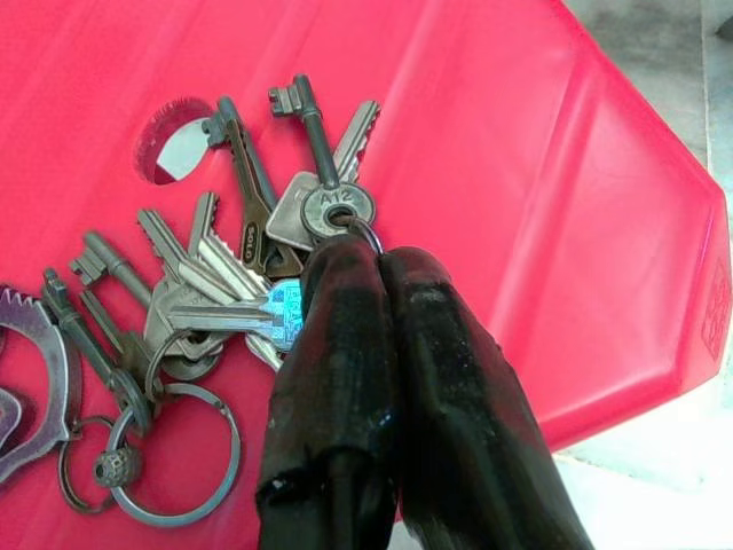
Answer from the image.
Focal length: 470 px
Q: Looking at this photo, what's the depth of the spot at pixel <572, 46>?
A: 13.0 centimetres from the camera.
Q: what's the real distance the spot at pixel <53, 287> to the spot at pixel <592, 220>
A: 14.8 centimetres or so.
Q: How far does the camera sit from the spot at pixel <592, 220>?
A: Close to 11.6 centimetres.
